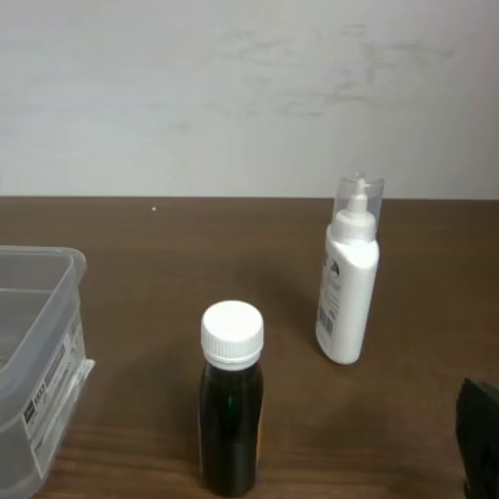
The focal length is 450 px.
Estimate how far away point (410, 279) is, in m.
0.440
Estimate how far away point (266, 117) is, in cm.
57.0
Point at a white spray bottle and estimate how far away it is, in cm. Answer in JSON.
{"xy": [351, 243], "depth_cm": 29.5}
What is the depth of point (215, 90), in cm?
56.0
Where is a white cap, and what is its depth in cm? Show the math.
Pixel: (230, 319)
Endpoints: (232, 301), (232, 370)
Span in the image = 370 − 301 = 69 px
True span ≈ 3.4 cm
Distance = focal length × true span ÷ span in the image = 450 × 3.4 ÷ 69 = 22.2 cm
